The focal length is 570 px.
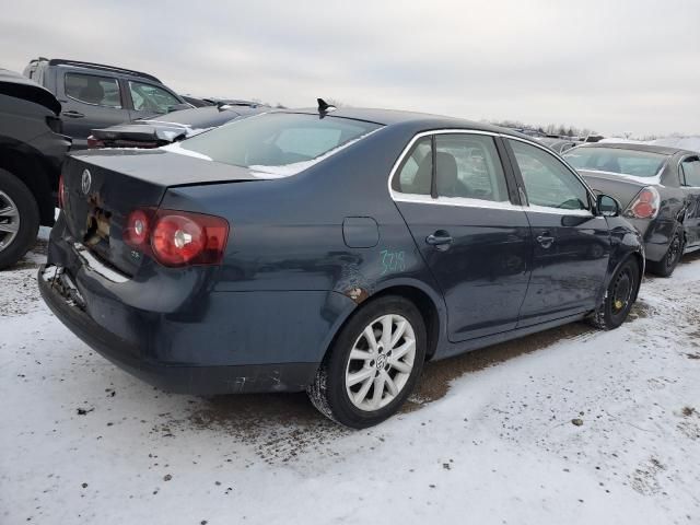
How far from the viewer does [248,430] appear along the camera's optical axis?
2.74 meters

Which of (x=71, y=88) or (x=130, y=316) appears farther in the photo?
(x=71, y=88)

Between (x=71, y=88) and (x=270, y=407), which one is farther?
(x=71, y=88)

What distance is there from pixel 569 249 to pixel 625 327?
4.74 feet

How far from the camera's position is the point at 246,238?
225cm

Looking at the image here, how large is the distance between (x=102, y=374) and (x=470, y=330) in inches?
80.3

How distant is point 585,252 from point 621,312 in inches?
42.7

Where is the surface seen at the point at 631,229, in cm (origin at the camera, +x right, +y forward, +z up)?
(232, 472, 27)

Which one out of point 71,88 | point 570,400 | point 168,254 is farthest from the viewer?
point 71,88

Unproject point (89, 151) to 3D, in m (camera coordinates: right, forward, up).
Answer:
(-1.39, 3.06, 0.59)

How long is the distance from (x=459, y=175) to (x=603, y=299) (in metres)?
2.06

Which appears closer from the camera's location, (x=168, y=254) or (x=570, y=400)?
(x=168, y=254)

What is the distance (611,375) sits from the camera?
3783 millimetres

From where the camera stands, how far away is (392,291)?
2.78m

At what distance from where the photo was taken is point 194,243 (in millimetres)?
2184

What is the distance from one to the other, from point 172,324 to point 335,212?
82 cm

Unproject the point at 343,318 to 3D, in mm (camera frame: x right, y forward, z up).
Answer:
(-27, 2531, -249)

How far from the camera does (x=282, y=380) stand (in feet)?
8.15

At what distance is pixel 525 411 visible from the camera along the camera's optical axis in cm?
319

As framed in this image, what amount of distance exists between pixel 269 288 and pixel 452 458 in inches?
46.7

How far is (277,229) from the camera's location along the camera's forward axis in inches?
91.6

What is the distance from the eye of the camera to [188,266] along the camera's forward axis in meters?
2.20

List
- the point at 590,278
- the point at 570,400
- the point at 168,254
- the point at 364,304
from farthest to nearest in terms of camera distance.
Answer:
the point at 590,278 > the point at 570,400 > the point at 364,304 > the point at 168,254
